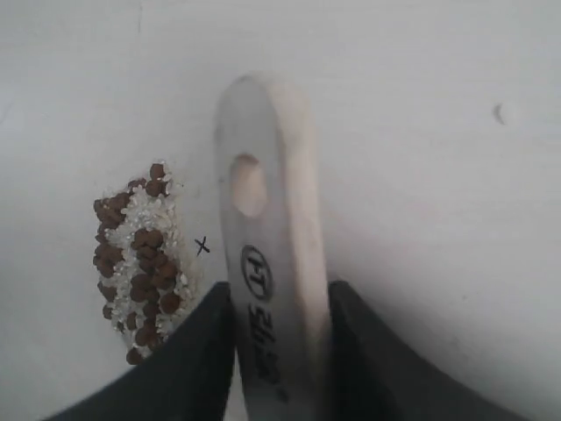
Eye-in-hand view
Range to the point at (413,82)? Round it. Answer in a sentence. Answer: It's about 12cm away.
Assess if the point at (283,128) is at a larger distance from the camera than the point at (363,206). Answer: no
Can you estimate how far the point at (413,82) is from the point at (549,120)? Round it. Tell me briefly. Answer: approx 4cm
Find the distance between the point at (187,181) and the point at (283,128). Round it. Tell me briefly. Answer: About 12cm, straight-line.
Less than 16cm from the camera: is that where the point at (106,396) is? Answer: yes
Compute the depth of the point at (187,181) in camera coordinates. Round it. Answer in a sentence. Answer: It's roughly 20cm from the lens.
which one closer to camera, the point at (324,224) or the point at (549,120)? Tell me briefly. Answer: The point at (549,120), it seems.
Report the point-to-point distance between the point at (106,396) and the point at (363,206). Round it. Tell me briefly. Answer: Close to 9cm.
